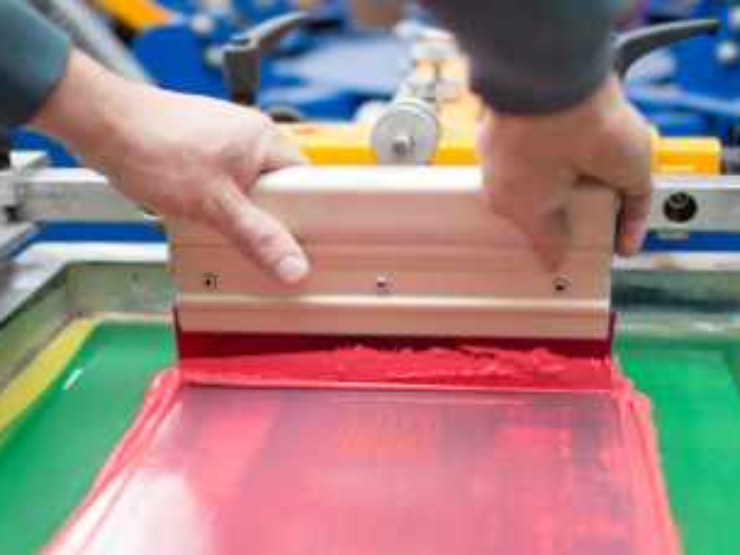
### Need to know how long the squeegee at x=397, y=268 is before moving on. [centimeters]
31.2 cm

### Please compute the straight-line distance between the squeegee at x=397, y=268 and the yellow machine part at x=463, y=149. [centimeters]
21.5 cm

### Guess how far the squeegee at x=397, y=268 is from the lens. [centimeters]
116.9 cm

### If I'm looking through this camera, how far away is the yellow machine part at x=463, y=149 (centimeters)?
134.4 cm

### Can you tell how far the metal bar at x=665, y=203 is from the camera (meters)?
1.239 m

